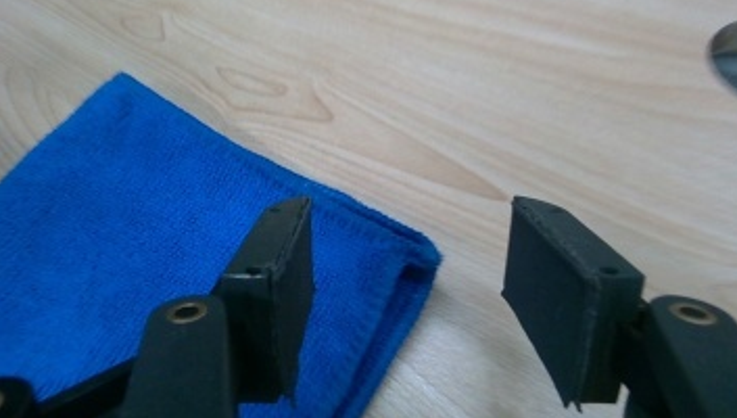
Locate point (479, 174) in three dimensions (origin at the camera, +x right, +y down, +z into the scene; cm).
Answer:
(3.8, -1.2, 15.6)

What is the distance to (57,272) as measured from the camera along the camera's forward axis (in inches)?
5.89

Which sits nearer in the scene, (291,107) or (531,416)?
(531,416)

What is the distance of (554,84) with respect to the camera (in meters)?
0.17

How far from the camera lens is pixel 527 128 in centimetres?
16.3

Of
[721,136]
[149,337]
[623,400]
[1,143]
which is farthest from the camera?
[1,143]

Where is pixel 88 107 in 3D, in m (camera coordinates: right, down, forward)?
(-0.106, -0.038, 0.171)

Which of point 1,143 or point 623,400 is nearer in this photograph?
point 623,400

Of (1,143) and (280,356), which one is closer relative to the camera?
(280,356)

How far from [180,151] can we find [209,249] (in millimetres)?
44

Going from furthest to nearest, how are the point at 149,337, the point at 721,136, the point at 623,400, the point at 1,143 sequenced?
the point at 1,143 > the point at 721,136 > the point at 623,400 > the point at 149,337

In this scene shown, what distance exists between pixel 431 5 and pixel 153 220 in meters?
0.15

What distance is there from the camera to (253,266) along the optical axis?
72mm

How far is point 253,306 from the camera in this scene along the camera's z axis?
2.77 inches

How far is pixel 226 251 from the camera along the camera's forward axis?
0.14 meters

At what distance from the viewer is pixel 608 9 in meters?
0.19

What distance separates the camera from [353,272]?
0.393 feet

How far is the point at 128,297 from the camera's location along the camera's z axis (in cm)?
13.9

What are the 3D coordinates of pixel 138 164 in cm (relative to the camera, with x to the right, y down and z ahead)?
(-8.2, -1.6, 16.2)

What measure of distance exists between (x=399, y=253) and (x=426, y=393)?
0.04m

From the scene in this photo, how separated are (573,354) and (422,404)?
59 millimetres

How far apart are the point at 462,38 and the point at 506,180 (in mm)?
72

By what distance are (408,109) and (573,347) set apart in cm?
11.7
